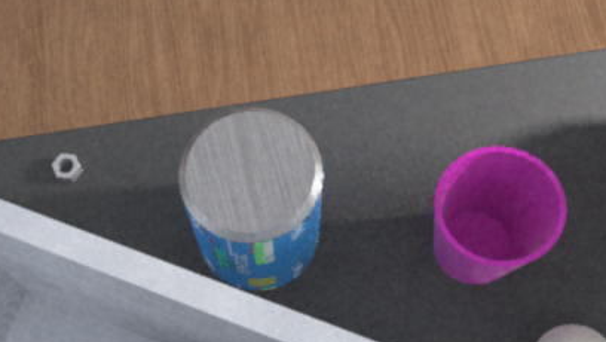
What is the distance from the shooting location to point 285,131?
488mm

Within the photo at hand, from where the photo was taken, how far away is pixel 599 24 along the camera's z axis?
1.408 m

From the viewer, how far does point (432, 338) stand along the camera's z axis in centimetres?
56.1

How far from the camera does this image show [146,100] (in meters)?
1.366

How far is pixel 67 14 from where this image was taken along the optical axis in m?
1.418

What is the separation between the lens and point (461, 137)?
1.990ft
